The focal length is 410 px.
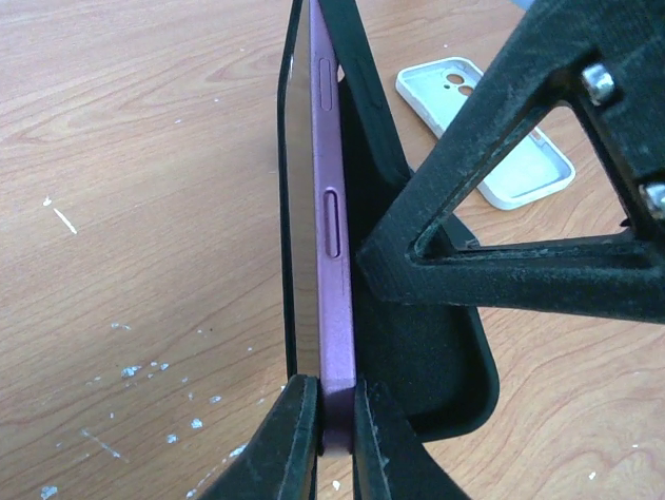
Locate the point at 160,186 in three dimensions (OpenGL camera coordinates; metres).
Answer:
(-0.111, 0.041, -0.264)

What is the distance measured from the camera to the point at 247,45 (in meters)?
0.35

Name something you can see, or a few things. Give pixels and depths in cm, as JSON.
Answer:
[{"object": "black phone case", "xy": [416, 345], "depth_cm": 10.2}, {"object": "purple phone", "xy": [334, 270], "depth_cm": 9.3}, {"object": "empty white case", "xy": [521, 173], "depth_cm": 30.6}]

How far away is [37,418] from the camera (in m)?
0.19

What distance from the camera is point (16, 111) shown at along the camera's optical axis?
283mm

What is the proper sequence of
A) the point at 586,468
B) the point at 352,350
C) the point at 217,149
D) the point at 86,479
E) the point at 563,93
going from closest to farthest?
the point at 563,93
the point at 352,350
the point at 86,479
the point at 586,468
the point at 217,149

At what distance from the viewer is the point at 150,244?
0.790 feet

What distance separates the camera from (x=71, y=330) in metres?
0.21

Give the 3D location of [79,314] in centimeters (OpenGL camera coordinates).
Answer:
(-13.3, -3.4, -21.4)

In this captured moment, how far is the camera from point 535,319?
0.24 meters

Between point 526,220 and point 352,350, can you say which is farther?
point 526,220

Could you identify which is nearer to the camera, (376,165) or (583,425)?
(376,165)

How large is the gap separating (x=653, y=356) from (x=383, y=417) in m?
0.25

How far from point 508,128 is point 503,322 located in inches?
7.66

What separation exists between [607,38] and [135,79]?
0.34 m

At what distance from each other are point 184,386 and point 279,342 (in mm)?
51

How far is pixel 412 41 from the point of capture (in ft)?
1.26

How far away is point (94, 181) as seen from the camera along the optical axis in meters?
0.26
